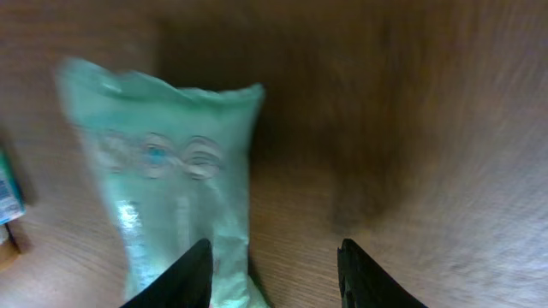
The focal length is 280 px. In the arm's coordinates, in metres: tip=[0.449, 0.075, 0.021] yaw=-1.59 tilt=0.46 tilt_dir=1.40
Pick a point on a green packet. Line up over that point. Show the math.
Green packet: at (14, 199)
Where the gripper would land: (302, 211)
Offset right in the image ≈ -0.269 m
Offset up in the image ≈ -0.062 m, after correcting for the viewing angle (in raw pixels, the point is above the landing spot)
Image right, in the arm's axes = (cos(yaw), sin(yaw)) = (cos(-1.59), sin(-1.59)) = (-0.019, -1.000)
Image up, in the arm's axes = (-sin(yaw), cos(yaw)) = (1.000, -0.019)
Move = offset right × image right + offset up × image up = -0.269 × (-0.019, -1.000) + (-0.062) × (1.000, -0.019) = (-0.057, 0.270) m
New position = tip + move = (0.449, 0.075) + (-0.057, 0.270) = (0.392, 0.345) m
Length of the move = √((-0.057)² + 0.270²) = 0.276 m
Lined up before the move (within 0.02 m)? 0.276 ≥ 0.02, so no
